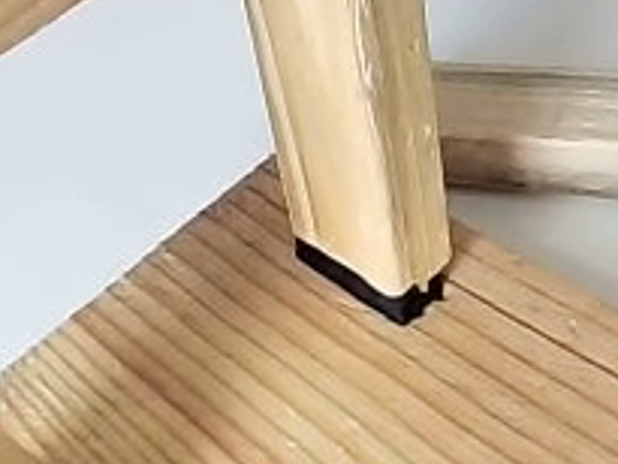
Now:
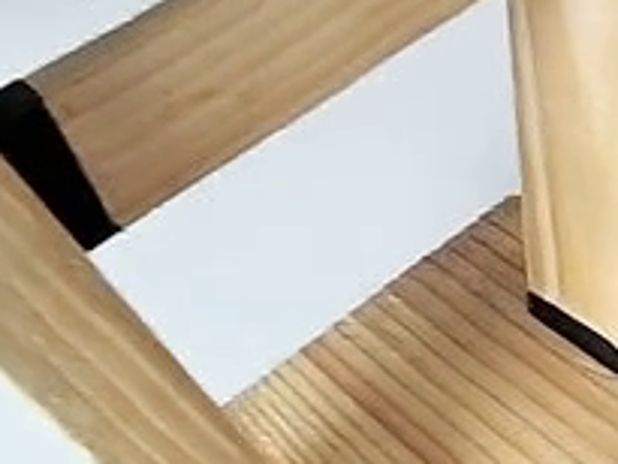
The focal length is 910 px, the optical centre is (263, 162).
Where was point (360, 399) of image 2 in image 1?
[127, 360]
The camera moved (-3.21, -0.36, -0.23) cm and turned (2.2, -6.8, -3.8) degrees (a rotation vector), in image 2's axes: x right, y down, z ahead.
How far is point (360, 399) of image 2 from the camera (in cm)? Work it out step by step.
Same point in image 1: (127, 360)
Lens distortion: small
Corrected for the turn = (127, 360) rotated by (-2.2, 6.8, 3.8) degrees = (221, 389)
Disparity in x = 221 − 360 = -139 px
Pixels from centre = 221 − 263 = -42 px
Depth = (focal length × move right − pixels from centre × move ahead) / disparity = (910 × (-3.21) − (-42) × (-0.23)) / (-139) = (-2921.1 − 9.66) / (-139) = -2930.76 / (-139) = 21.1 cm
